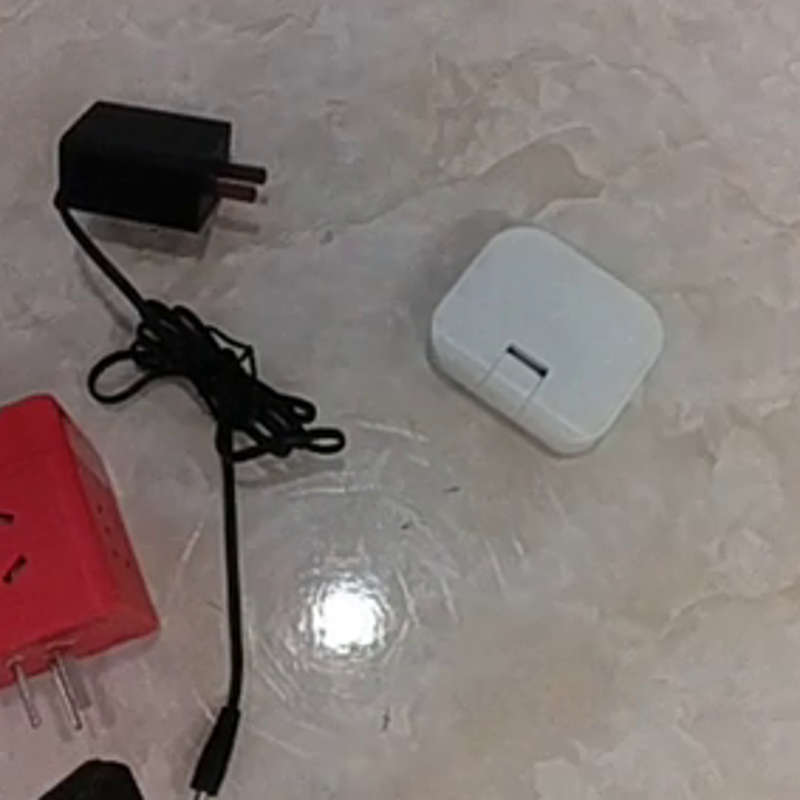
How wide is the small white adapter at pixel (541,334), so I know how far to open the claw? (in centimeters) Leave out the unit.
6.4
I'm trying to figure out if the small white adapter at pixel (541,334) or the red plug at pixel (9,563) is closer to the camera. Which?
red plug
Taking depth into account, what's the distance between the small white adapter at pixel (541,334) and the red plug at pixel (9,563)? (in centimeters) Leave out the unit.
17.0
